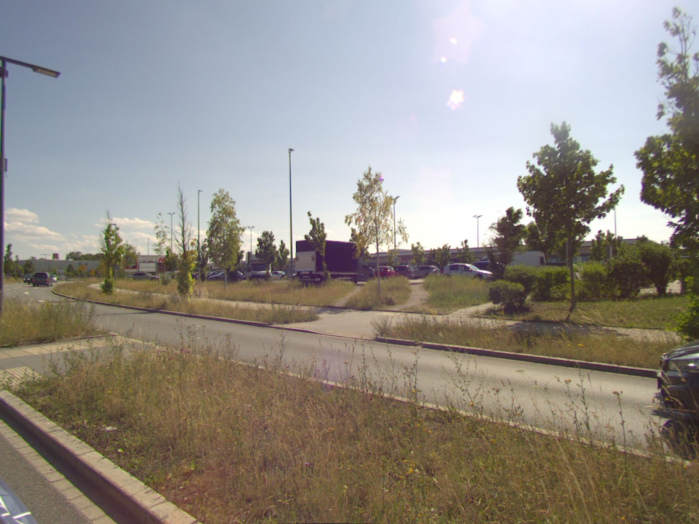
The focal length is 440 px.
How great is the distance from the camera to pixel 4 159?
1117 centimetres

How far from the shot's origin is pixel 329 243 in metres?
32.9

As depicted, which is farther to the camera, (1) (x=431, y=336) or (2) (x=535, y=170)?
(2) (x=535, y=170)

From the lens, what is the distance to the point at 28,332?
8.74 meters

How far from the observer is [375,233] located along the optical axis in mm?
21200

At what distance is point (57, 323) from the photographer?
357 inches

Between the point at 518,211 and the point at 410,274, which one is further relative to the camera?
the point at 410,274

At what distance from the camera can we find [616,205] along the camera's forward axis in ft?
47.9

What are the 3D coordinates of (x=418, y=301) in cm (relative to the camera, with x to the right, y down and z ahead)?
(355, 197, 2283)

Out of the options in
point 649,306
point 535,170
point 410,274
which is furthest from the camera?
point 410,274

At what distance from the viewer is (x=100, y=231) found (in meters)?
26.6

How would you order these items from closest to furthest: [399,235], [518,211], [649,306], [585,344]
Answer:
[585,344] → [649,306] → [399,235] → [518,211]

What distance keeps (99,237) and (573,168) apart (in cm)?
2581

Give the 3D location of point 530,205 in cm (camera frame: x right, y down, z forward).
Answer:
(674, -203, 1654)

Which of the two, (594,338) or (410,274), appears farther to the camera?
(410,274)

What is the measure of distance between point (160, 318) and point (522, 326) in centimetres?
1266

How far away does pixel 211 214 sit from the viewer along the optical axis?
29.3 metres

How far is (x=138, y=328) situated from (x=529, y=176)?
46.5 ft

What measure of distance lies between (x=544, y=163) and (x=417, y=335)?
870 centimetres

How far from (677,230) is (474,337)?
13.3 feet

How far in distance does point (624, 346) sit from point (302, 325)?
858 cm

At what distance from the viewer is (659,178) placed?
7717 millimetres

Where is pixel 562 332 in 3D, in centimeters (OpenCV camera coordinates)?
(529, 172, 1111)
